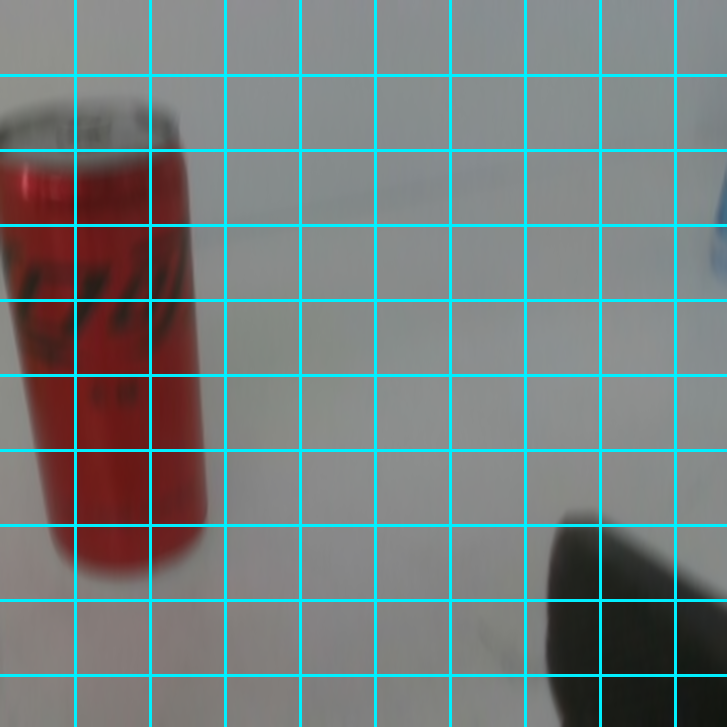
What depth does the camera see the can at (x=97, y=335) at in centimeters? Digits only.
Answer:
25.8
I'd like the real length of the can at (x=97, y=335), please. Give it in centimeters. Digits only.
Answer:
15.3
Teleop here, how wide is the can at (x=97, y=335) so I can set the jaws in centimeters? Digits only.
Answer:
5.2
